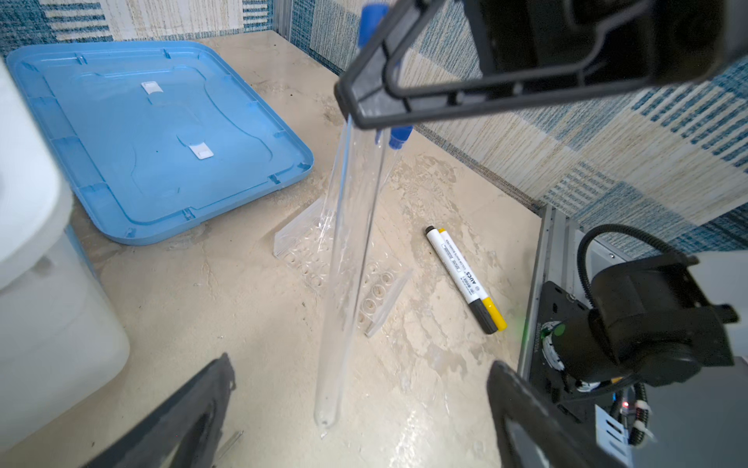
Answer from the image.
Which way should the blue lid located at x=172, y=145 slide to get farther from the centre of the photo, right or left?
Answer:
left
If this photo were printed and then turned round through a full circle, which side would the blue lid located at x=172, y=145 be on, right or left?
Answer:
left
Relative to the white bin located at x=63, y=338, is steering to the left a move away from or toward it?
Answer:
toward
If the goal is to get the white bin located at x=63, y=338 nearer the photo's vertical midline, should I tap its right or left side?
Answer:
left
